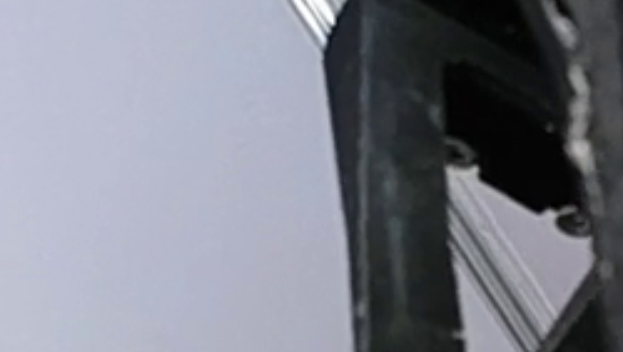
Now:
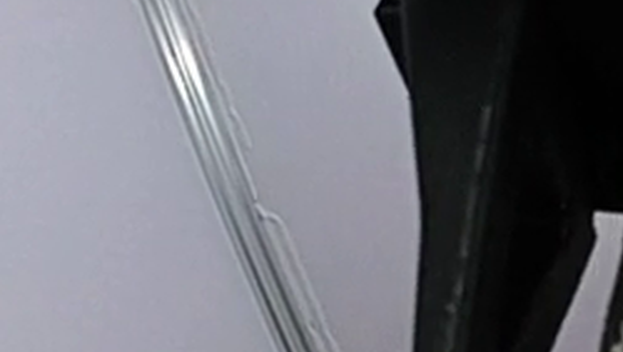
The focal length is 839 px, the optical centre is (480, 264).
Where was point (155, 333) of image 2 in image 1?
[326, 261]
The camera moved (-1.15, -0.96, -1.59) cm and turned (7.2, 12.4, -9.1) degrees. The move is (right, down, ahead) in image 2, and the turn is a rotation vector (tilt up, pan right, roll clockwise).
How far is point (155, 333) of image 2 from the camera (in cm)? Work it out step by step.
Same point in image 1: (326, 261)
Lens distortion: too large to triangulate
Depth ≈ 83.4 cm
